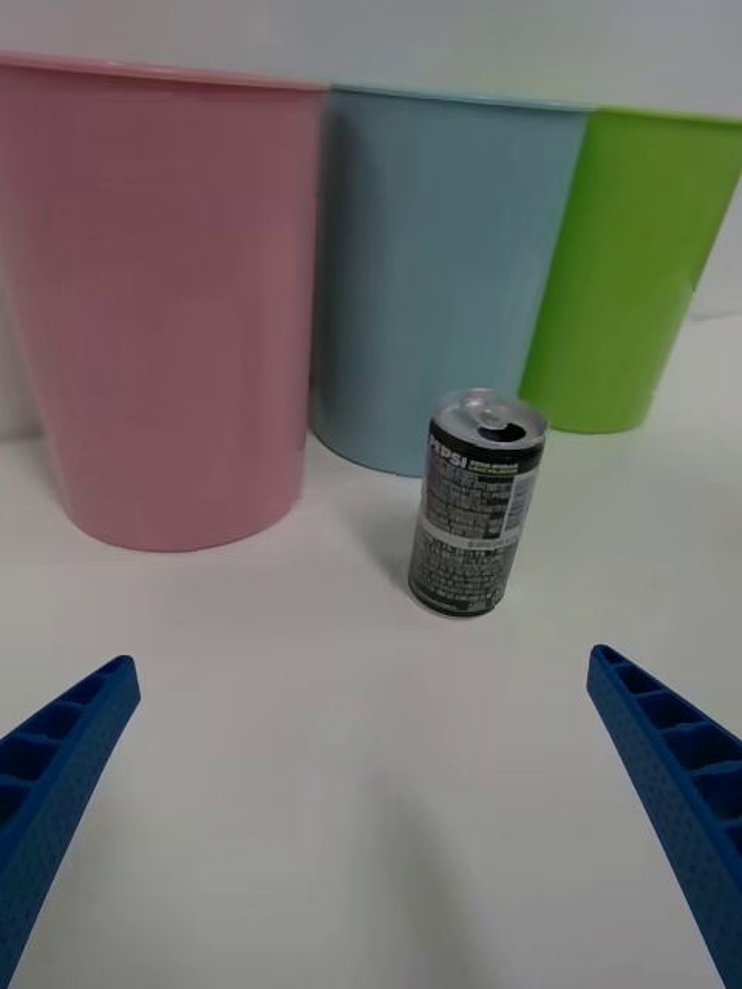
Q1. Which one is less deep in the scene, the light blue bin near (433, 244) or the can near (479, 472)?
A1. The can.

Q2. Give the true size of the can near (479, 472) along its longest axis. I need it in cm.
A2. 11 cm.

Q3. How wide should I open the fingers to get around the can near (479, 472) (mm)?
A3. 49 mm.

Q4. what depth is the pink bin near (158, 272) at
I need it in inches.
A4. 10 in.

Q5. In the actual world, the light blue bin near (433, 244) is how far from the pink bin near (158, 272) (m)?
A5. 0.15 m.

